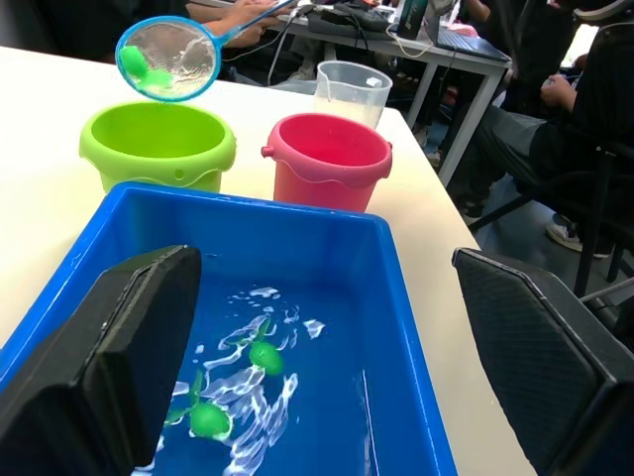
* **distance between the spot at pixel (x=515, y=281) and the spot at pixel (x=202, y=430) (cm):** 16.7
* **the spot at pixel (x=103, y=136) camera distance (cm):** 30.0
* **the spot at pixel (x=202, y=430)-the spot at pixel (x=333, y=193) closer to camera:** spot at pixel (x=202, y=430)
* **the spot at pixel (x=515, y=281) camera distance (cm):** 7.4
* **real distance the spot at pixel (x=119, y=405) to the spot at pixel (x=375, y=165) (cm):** 25.5
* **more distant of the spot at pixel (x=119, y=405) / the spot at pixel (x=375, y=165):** spot at pixel (x=375, y=165)
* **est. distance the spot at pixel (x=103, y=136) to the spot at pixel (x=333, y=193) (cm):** 18.5
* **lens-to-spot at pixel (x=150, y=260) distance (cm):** 7.6
